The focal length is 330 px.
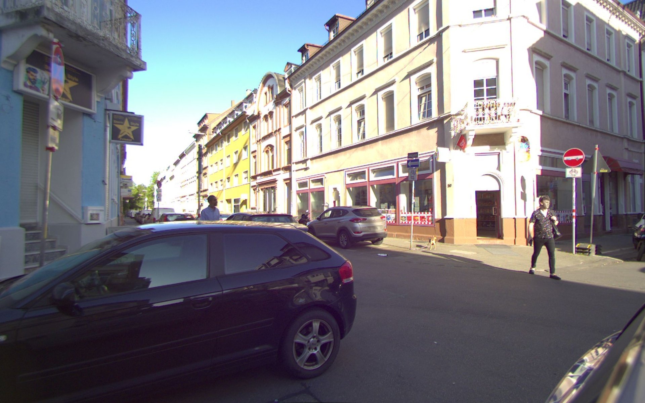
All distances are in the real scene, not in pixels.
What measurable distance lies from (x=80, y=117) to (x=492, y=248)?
1248 cm

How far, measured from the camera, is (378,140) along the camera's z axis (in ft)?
57.6

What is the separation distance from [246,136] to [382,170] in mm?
20467

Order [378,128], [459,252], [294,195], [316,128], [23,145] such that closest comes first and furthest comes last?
[23,145] < [459,252] < [378,128] < [316,128] < [294,195]

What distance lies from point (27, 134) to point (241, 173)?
3161cm

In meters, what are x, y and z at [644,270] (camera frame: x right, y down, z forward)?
(7.65, 1.64, 7.81)

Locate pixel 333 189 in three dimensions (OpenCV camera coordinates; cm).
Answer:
(96, -49, 2143)

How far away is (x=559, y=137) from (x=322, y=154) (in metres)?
13.0

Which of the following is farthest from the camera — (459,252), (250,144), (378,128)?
(250,144)

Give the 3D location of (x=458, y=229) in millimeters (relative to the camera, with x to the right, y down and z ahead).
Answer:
(5584, 1210, 13321)

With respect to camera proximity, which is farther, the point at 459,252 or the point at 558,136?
the point at 558,136

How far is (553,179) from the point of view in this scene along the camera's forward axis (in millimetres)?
16128

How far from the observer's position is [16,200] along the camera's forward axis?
6489mm

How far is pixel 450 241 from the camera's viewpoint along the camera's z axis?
13.4m

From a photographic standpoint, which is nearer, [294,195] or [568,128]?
[568,128]

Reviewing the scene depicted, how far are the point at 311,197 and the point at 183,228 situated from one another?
21096mm

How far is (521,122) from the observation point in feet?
39.2

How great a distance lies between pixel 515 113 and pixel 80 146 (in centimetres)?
1378

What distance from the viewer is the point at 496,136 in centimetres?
1308

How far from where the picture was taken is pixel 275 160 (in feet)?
96.7

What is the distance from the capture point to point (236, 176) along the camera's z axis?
133 feet

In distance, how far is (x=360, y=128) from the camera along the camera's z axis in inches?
775
